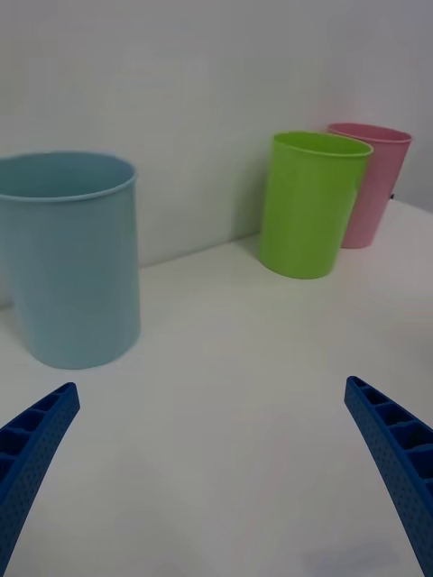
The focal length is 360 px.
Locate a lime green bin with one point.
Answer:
(307, 207)

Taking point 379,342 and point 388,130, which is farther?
point 388,130

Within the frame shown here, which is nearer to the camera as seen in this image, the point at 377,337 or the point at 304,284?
the point at 377,337

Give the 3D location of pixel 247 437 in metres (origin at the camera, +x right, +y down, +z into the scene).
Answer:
(0.034, 0.155, 0.372)

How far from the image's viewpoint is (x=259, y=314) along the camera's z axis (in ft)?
1.809

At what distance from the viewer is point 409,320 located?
0.557 m

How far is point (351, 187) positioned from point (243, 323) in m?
0.278

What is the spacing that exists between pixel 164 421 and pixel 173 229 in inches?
14.07

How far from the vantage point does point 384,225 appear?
2.837 feet

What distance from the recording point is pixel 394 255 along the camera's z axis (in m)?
0.743

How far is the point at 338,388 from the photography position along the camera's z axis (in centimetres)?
43.5

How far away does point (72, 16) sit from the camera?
40.3 centimetres

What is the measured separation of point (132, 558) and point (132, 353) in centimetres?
23.1

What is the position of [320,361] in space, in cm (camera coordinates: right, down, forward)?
(14.2, 9.5, 47.5)

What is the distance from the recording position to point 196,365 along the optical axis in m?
0.456

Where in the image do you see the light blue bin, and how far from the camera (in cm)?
[72,270], 35.2 cm

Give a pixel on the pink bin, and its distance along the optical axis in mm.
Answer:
(374, 195), 686 mm

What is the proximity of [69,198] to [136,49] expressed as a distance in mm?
277

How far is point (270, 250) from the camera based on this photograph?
2.115ft

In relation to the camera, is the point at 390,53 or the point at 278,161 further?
the point at 390,53
